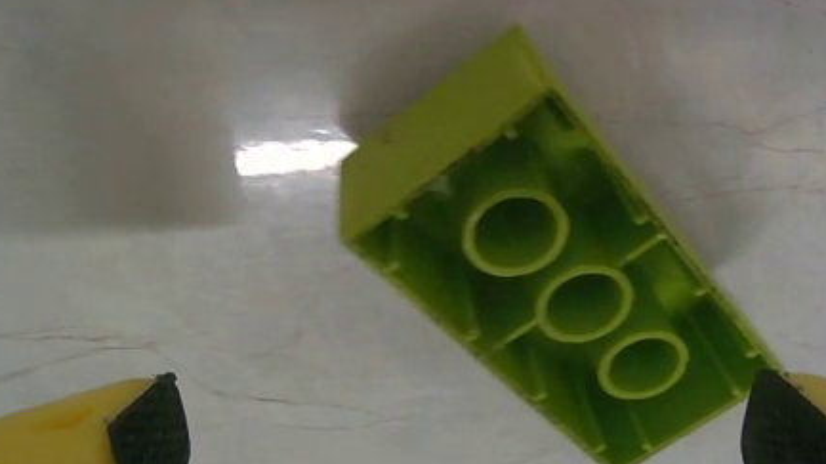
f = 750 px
Input: Robot: what's my move to the lime green lego at (489, 201) in my own frame, on all axes?
1: 3 millimeters to the right, then 25 millimeters up, then 10 millimeters forward
2: 3 millimeters to the right, then 25 millimeters down, then 10 millimeters forward
Output: 1
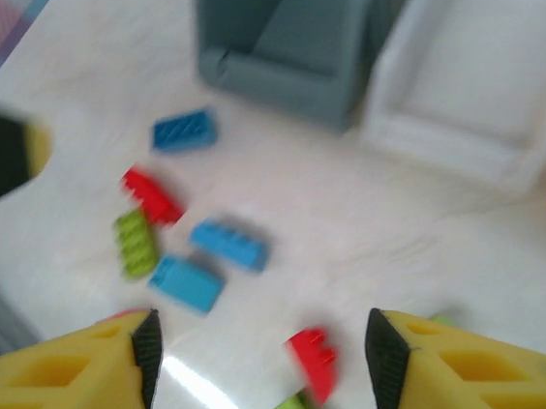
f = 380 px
Input: Robot: what's my move to the red lego at (316, 358) in my own frame, on all axes?
1: 39 millimeters to the right, then 152 millimeters up, then 118 millimeters forward
2: 39 millimeters to the left, then 152 millimeters up, then 118 millimeters forward
3: 39 millimeters to the right, then 152 millimeters down, then 118 millimeters forward
4: 39 millimeters to the left, then 152 millimeters down, then 118 millimeters forward
Output: 3
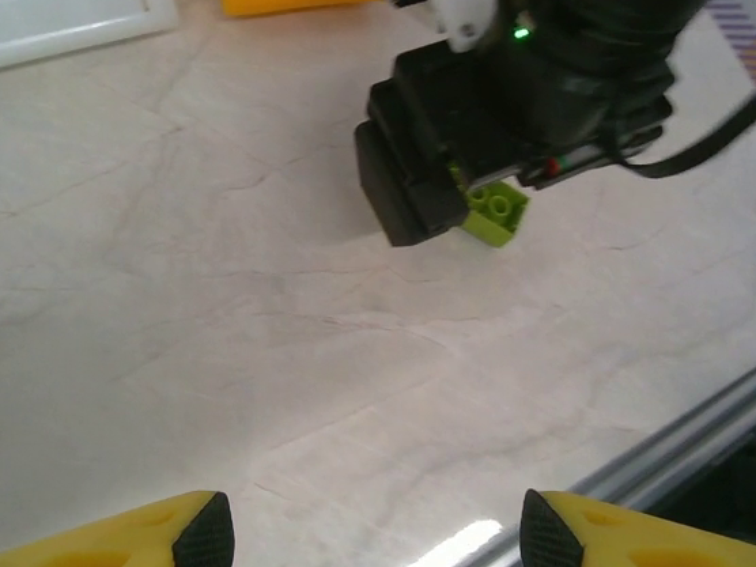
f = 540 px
Input: Robot: what's my move to the white bin at (7, 27) in my own frame, on all axes?
1: 174 millimeters to the left, then 86 millimeters up, then 219 millimeters forward
2: 174 millimeters to the right, then 86 millimeters up, then 219 millimeters forward
3: 174 millimeters to the left, then 86 millimeters down, then 219 millimeters forward
4: 174 millimeters to the right, then 86 millimeters down, then 219 millimeters forward
Output: 1
